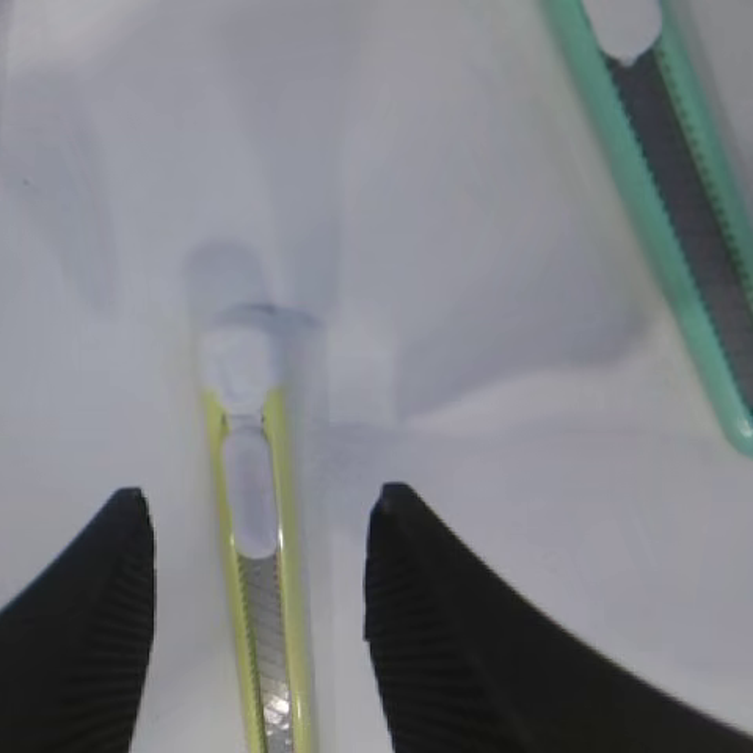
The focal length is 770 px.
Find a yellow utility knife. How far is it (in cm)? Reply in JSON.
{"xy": [240, 353], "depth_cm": 13.5}
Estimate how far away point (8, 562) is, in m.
0.169
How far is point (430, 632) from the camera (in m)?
0.086
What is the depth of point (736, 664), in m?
0.165
